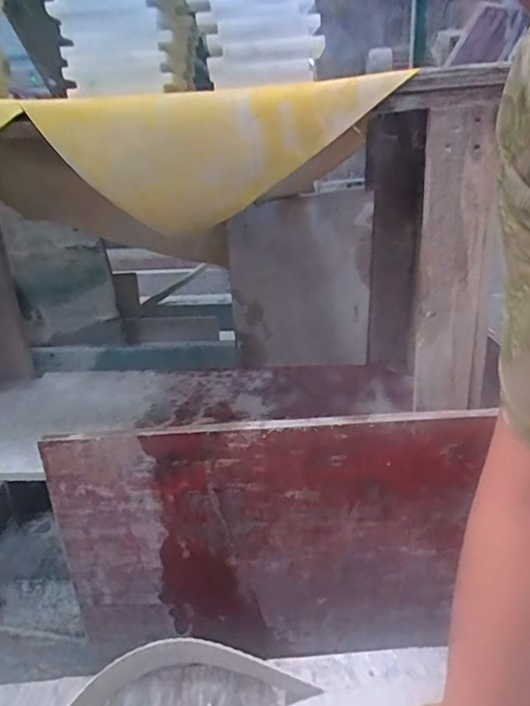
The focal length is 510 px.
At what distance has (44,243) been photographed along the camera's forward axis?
126.7cm

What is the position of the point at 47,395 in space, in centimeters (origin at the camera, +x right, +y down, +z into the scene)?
(-38.8, 7.6, 91.6)

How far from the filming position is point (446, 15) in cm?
194.4

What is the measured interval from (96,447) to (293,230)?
22.31 inches

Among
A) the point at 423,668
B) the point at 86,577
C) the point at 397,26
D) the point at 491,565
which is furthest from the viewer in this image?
the point at 397,26

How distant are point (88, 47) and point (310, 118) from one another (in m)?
0.243

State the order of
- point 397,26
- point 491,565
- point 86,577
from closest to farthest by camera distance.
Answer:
point 491,565 → point 86,577 → point 397,26

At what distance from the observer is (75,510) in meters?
0.626

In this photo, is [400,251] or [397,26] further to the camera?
[397,26]

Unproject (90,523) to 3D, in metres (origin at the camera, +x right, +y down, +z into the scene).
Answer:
(-0.215, 0.210, 0.634)

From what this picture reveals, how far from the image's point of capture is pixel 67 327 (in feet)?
4.493

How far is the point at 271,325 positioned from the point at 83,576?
55.3 centimetres

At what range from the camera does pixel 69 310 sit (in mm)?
1349

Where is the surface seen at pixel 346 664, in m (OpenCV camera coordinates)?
(0.081, 0.309, 0.511)

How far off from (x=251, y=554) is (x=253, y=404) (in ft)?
0.892

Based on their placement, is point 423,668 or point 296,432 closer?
point 423,668

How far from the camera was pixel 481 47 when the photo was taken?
1.573 m

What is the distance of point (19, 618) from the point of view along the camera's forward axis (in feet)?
2.795

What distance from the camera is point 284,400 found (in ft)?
2.845

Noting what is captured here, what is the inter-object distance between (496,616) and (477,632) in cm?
1.6

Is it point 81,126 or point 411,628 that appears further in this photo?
point 411,628

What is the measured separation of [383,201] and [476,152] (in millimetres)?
316

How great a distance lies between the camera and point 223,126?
21.01 inches
